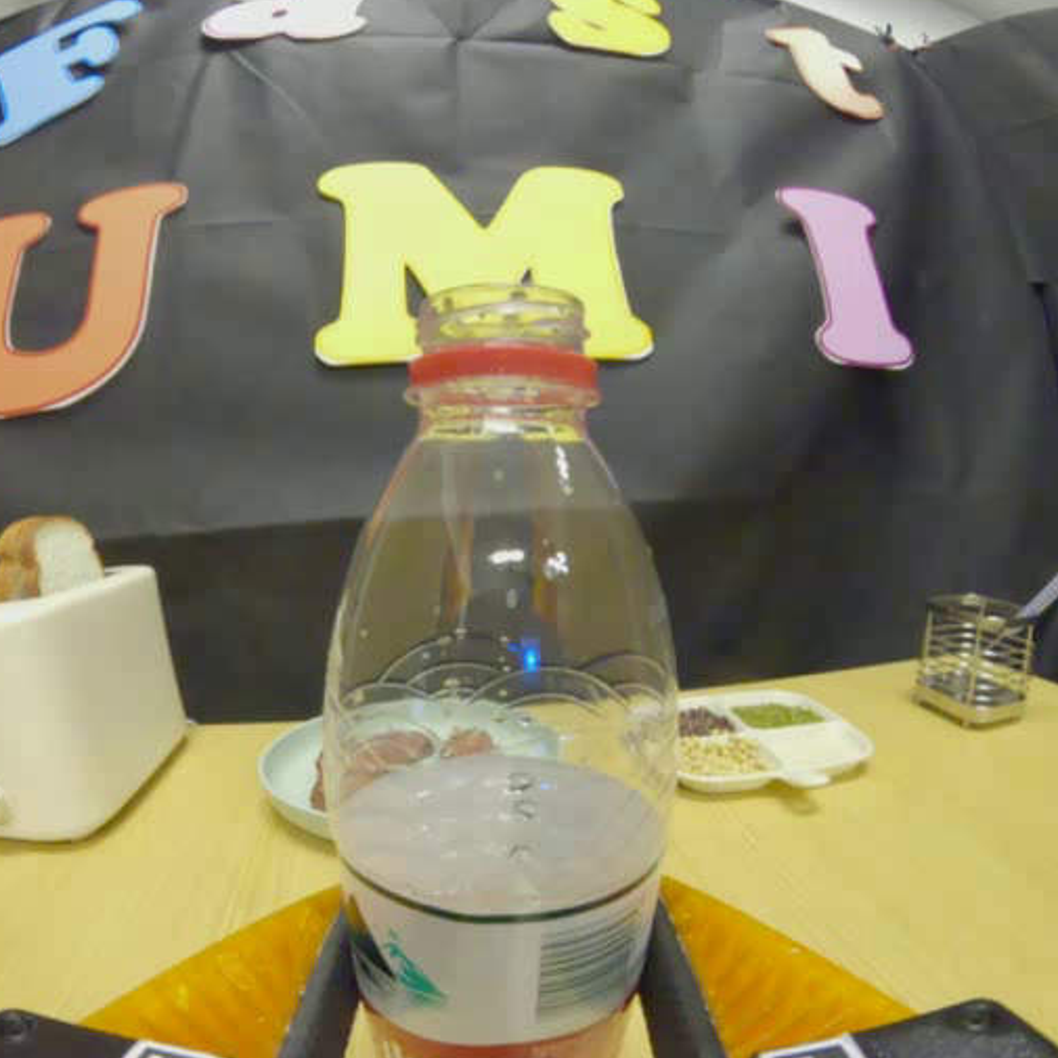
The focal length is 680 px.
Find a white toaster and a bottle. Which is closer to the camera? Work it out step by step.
White toaster: at (40, 675), depth: about 31.4 cm
Bottle: at (497, 769), depth: about 9.2 cm
Comparison: 9.2 < 31.4
Closer to the camera: bottle
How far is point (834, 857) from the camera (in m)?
0.30
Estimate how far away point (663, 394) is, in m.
0.63
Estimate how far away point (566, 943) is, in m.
0.09
